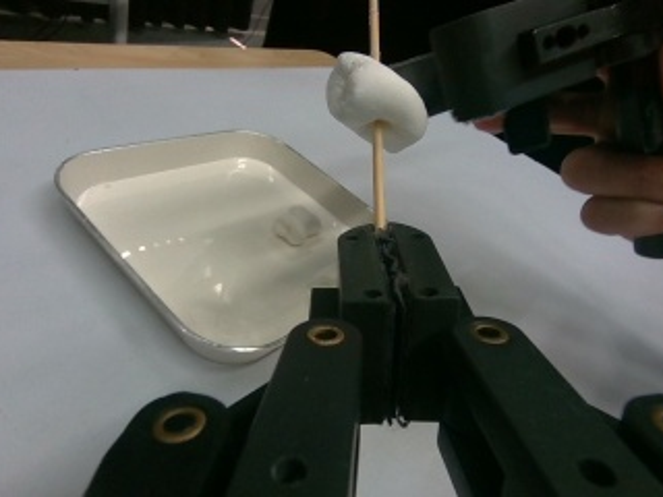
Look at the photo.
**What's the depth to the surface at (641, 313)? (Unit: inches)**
13.2 in.

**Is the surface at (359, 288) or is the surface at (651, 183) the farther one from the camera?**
The surface at (651, 183).

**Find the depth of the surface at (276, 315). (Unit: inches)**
8.5 in.

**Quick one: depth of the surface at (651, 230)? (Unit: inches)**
7.5 in.

